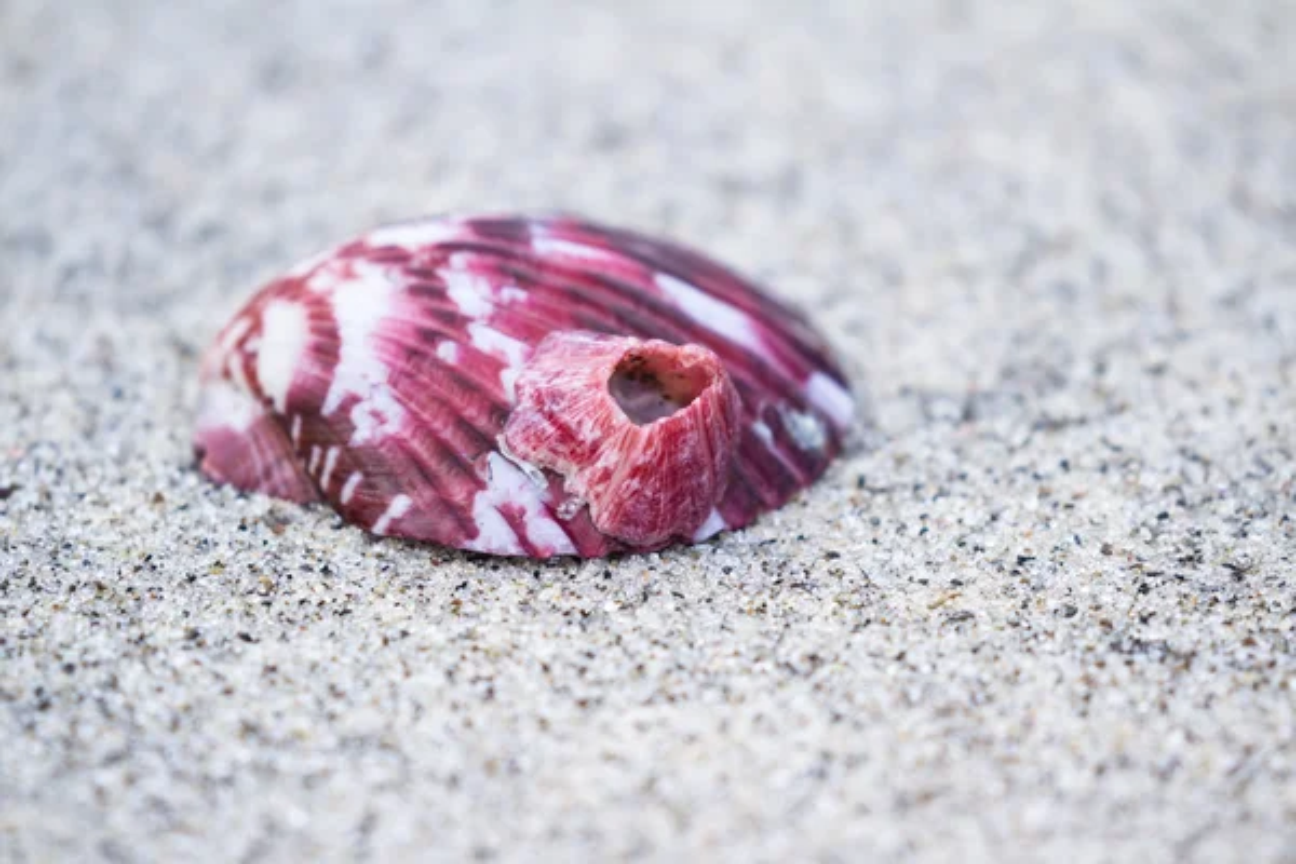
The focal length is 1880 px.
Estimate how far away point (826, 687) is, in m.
0.11
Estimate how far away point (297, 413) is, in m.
0.12
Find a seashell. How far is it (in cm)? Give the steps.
Location: (519, 392)
Endpoints: (201, 379), (849, 405)
Size in pixels = sqrt((849 - 201)^2 + (405 - 379)^2) = 649 px
Actual size ≈ 4.2 cm
Distance = focal length * actual size / size in pixels = 1880 * 4.2 / 649 = 12.2 cm
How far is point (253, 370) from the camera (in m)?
0.13
